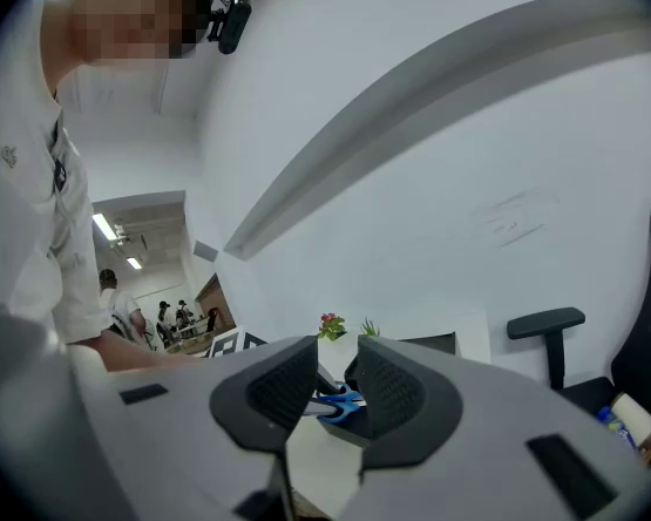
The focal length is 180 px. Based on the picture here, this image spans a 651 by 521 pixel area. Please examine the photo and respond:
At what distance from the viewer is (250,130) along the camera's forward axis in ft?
2.253

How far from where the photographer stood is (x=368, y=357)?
0.096m

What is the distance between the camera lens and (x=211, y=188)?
3.850 ft

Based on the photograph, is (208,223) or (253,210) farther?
(208,223)

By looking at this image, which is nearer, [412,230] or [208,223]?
[412,230]

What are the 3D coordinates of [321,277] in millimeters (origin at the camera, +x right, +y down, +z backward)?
(-16, 79, -817)

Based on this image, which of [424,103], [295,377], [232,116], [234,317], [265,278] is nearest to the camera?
[295,377]

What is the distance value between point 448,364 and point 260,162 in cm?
83.9

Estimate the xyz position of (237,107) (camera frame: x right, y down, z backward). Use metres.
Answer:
(-0.501, -0.836, -0.734)

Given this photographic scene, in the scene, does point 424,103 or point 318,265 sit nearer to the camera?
point 424,103

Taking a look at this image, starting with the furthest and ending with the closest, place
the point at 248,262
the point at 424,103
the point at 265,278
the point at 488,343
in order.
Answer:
the point at 248,262, the point at 265,278, the point at 424,103, the point at 488,343

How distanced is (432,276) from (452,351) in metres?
0.267

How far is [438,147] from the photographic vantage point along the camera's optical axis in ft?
1.264

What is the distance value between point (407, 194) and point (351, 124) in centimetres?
27.9

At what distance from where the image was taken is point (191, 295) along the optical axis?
162.74 inches

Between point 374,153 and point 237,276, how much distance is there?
1251mm

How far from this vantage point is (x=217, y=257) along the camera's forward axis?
1.333 meters

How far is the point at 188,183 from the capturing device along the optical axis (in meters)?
1.218

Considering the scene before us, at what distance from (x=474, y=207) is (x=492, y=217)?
0.056 m

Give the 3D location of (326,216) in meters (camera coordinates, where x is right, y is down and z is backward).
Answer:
(0.004, -0.178, -0.704)

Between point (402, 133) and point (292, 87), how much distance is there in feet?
1.406

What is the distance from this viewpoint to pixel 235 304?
130.5 centimetres

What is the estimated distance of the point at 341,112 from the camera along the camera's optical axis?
15.56 inches
